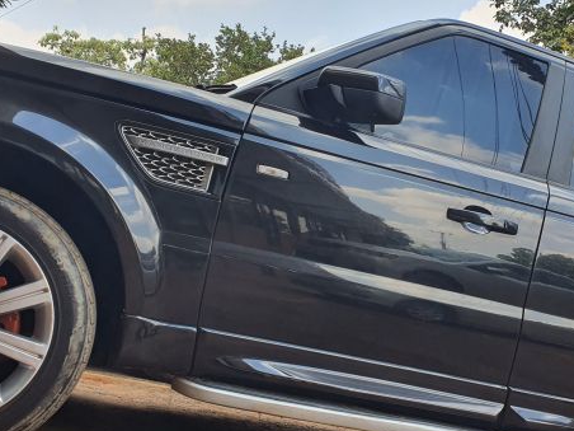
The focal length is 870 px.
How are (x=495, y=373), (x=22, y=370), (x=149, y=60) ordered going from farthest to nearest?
(x=149, y=60), (x=495, y=373), (x=22, y=370)

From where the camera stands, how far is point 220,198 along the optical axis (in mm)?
2864

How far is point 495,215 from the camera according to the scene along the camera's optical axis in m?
3.16

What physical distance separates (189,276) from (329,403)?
2.10 ft

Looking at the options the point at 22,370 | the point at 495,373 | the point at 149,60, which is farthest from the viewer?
the point at 149,60

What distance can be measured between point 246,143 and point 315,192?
0.92 feet

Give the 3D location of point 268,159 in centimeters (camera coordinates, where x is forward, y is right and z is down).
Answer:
(292, -6, -19)

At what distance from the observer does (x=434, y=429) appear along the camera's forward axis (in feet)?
9.75

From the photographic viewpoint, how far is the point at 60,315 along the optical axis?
8.69 ft

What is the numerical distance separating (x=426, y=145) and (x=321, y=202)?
0.54 metres

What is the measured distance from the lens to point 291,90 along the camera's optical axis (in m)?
3.09

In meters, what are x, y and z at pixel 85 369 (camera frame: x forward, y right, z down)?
(2.80, -0.64, 0.49)

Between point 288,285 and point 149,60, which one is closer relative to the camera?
point 288,285

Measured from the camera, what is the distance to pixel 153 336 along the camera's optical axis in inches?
110

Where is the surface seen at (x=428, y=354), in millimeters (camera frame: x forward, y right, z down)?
(3024, 499, 489)

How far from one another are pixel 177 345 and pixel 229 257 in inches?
12.9

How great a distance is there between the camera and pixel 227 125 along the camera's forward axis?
2921mm

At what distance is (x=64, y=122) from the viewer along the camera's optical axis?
8.99 ft

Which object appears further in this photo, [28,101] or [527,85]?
[527,85]

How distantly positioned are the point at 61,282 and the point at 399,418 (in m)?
1.20

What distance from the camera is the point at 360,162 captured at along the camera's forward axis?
301 centimetres

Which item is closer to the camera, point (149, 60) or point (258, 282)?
point (258, 282)

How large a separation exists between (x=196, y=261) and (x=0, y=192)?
619 mm
